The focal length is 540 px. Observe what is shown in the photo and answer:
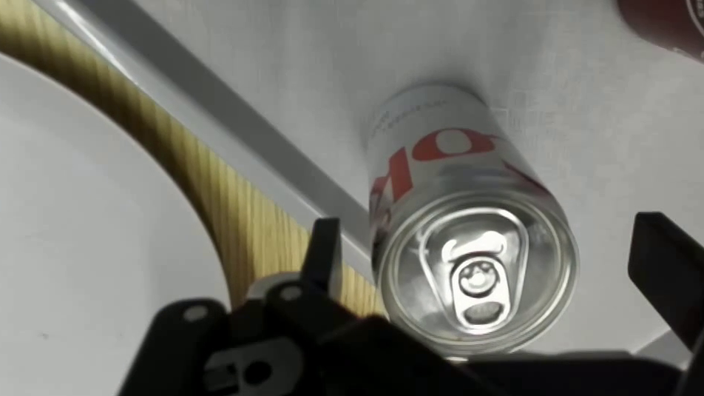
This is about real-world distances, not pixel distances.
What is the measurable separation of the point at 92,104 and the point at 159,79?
0.033 meters

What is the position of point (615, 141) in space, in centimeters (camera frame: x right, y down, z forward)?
(11.8, -2.5, 23.7)

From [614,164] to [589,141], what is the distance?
0.018 m

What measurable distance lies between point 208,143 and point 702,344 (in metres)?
0.180

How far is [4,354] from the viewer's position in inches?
11.59

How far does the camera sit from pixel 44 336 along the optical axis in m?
0.289

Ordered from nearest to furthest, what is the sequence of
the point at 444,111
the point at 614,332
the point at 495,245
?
the point at 495,245
the point at 444,111
the point at 614,332

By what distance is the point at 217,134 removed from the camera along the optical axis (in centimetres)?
21.6

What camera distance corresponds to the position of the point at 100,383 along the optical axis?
30.2 cm

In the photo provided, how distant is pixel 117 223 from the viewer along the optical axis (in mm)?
258

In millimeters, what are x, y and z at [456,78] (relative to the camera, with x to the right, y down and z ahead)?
(44, -51, 225)

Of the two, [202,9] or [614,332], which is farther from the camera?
[614,332]

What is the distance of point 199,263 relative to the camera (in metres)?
0.261

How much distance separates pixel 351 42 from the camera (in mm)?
219

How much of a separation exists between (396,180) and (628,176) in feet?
0.459

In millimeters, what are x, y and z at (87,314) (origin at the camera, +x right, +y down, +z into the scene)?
(-132, 58, 283)

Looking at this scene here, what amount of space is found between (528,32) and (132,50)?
154 mm

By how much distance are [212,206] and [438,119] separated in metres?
0.123

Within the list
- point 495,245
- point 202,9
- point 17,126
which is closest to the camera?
point 495,245

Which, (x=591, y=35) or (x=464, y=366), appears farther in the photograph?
(x=591, y=35)

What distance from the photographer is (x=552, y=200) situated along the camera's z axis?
0.145 meters

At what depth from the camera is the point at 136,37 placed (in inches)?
8.13

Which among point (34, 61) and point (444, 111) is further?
point (34, 61)
